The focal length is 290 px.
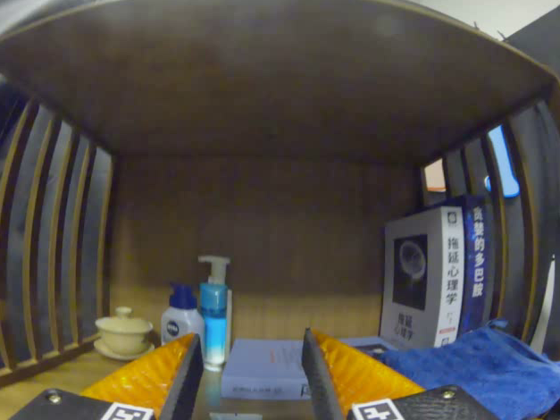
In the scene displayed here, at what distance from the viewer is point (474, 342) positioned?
23.6 cm

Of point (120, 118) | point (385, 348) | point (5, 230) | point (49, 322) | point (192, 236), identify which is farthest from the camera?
point (192, 236)

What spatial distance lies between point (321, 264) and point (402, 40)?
37.9 centimetres

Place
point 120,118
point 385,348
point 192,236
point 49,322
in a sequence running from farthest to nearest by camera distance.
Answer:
1. point 192,236
2. point 385,348
3. point 120,118
4. point 49,322

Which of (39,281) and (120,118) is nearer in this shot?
(39,281)

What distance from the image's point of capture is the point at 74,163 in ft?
1.092

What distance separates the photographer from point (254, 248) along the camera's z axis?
45.7 centimetres

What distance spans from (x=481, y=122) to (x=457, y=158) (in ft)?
0.286

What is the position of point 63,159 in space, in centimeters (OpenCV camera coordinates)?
(-28.2, -8.2, 30.4)

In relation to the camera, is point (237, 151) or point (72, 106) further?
point (237, 151)

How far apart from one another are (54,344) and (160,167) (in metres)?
0.369

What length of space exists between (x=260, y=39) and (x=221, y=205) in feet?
1.041

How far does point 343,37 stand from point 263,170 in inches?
12.41

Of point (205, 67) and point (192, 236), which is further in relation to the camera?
point (192, 236)

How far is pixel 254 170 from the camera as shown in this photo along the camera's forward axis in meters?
0.487

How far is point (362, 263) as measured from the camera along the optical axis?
18.31 inches

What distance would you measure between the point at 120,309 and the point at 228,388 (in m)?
0.204

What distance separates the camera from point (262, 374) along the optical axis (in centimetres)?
27.3

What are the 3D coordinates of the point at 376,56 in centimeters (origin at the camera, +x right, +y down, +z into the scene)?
(8.9, -15.8, 21.8)

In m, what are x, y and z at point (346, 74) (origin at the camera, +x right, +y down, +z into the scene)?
(0.067, -0.151, 0.252)

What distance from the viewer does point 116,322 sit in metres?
0.327

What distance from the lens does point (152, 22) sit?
0.169 metres

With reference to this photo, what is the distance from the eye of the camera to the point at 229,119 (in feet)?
1.156
